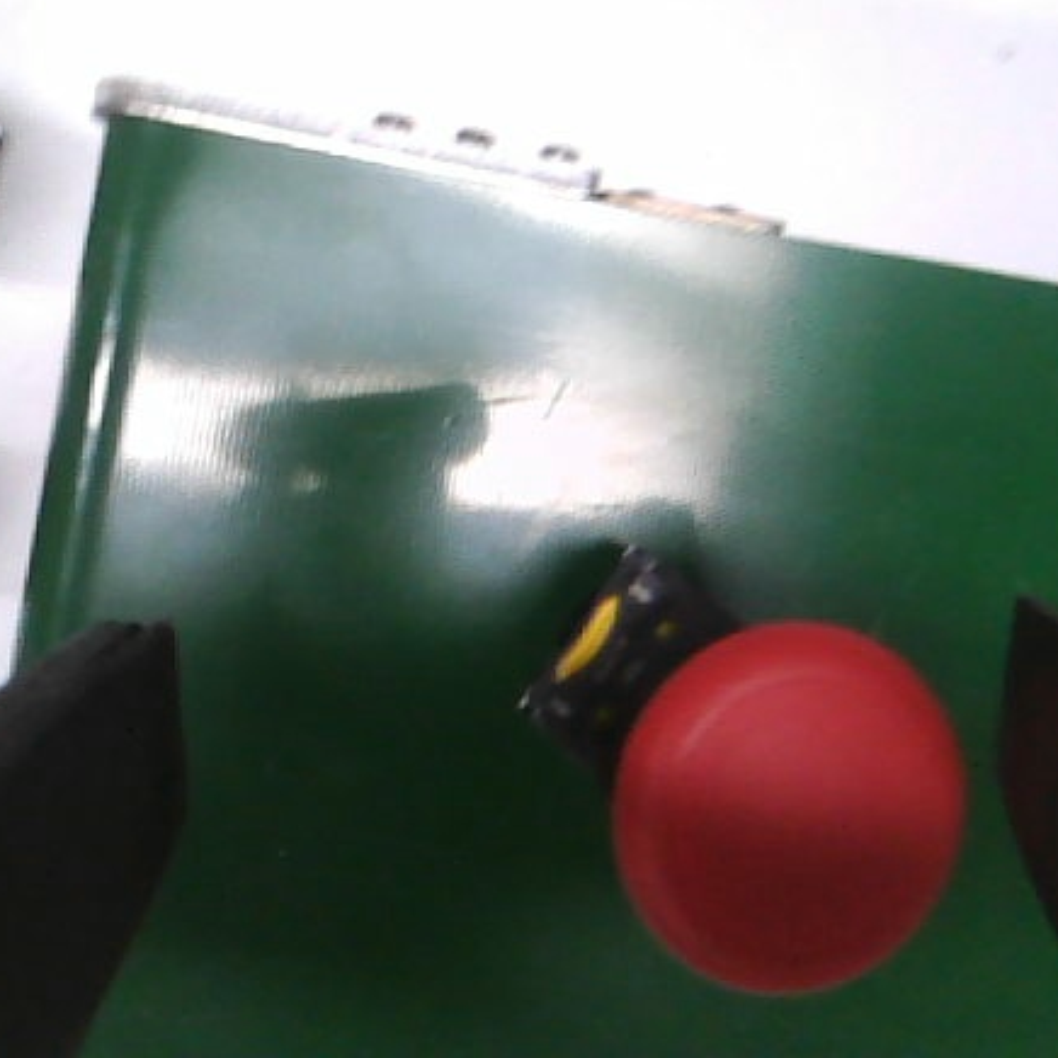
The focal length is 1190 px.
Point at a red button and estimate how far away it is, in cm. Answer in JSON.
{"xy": [792, 792], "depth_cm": 13.2}
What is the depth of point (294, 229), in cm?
19.0
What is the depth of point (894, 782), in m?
0.133
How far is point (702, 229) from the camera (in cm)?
20.1
